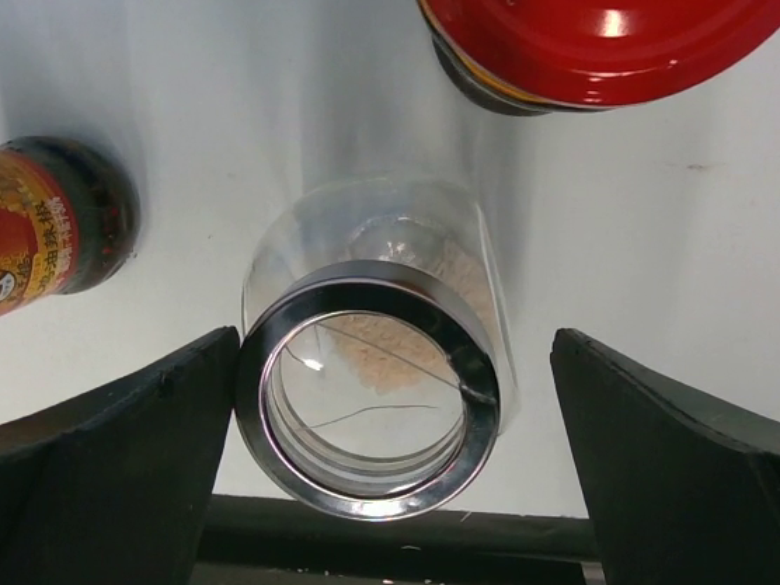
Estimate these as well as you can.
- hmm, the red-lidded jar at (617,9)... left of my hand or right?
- Right
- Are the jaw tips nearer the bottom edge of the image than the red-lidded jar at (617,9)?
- Yes
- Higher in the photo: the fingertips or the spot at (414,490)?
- The fingertips
